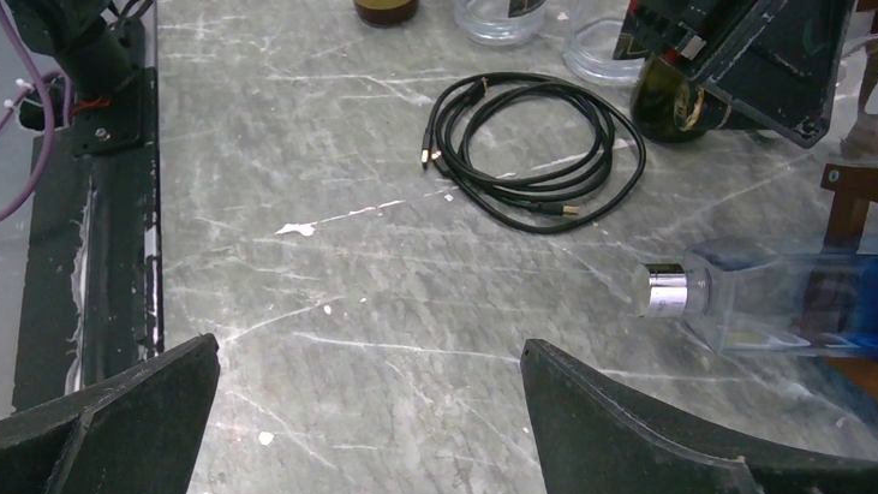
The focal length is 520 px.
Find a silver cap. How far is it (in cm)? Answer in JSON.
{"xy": [658, 281], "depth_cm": 30.6}
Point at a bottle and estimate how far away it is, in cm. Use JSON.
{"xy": [764, 295], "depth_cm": 28.5}
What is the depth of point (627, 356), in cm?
37.2
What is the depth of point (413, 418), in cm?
36.7
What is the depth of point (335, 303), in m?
0.41
